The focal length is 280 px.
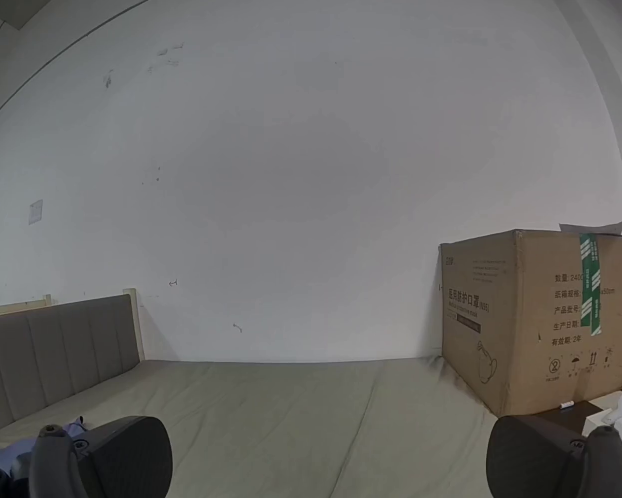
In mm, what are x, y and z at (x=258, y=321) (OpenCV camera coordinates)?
(-241, 320, 1235)

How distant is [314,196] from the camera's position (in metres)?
1.24

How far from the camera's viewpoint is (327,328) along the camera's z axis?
46.98 inches

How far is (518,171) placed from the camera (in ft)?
3.67

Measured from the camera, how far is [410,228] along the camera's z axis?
117.9cm

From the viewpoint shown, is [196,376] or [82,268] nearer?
[196,376]

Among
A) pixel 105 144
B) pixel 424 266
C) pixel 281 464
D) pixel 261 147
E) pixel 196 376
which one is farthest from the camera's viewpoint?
pixel 105 144

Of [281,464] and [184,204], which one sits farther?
[184,204]

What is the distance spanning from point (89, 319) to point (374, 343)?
1260mm

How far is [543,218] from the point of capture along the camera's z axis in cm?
108.9

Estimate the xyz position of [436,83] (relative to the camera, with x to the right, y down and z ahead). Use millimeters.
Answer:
(606, -851, 1196)

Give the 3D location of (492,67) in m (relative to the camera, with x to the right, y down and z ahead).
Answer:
(0.957, -1.041, 1.155)

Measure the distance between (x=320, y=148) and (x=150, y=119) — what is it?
101.9 centimetres

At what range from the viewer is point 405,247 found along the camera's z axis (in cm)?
117.6

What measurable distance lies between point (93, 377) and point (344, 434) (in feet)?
3.50

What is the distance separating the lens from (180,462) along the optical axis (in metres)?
0.47

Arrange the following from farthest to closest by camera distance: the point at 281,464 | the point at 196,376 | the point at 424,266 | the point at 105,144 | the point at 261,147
the point at 105,144 > the point at 261,147 > the point at 424,266 > the point at 196,376 > the point at 281,464

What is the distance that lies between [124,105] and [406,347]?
2.12 meters

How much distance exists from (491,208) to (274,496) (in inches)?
52.78

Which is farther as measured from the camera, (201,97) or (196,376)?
(201,97)

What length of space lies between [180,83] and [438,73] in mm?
1398

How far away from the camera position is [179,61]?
4.608 feet

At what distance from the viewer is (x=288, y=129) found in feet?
4.20
